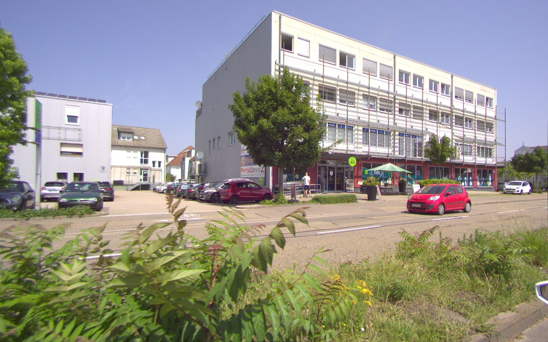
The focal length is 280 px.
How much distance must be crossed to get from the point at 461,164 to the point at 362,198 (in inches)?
975

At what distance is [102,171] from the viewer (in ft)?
92.8

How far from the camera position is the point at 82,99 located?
27.4m

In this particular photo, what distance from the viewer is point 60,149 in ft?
87.9

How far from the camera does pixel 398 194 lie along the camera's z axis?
24.0 m

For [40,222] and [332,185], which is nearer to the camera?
[40,222]

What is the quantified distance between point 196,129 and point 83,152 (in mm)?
16724

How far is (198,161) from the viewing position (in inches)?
1464

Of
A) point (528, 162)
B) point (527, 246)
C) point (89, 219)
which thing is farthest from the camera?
point (528, 162)

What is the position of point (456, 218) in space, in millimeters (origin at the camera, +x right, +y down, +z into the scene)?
(7222, 1741, 11230)

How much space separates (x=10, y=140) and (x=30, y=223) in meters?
3.39

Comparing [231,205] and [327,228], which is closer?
[327,228]

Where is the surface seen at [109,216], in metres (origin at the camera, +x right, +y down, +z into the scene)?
(-6.44, 1.63, 10.87)

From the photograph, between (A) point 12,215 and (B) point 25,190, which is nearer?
(A) point 12,215

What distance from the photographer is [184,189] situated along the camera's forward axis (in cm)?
2500

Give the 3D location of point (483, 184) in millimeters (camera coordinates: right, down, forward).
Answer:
(29180, 1540, 39484)

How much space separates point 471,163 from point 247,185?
33873 millimetres

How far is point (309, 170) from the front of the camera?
2417 centimetres

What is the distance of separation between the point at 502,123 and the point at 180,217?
4629cm

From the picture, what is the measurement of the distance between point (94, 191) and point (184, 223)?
594 cm

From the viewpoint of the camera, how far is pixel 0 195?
11.0 metres

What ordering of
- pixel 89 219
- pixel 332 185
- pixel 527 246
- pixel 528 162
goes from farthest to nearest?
1. pixel 528 162
2. pixel 332 185
3. pixel 89 219
4. pixel 527 246

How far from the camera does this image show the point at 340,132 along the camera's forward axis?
86.9 feet
